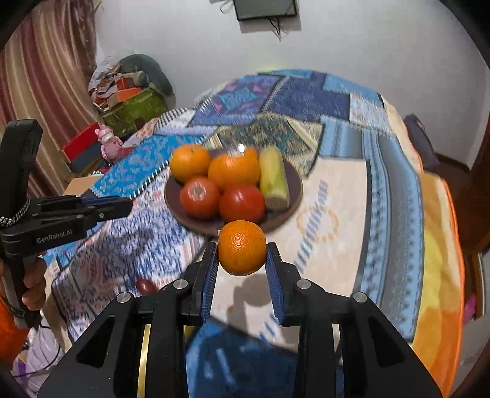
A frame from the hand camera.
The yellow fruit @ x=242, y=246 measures 0.028 m across.
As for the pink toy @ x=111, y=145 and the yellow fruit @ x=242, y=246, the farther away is the pink toy.
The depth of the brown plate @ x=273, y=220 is 0.212 m.
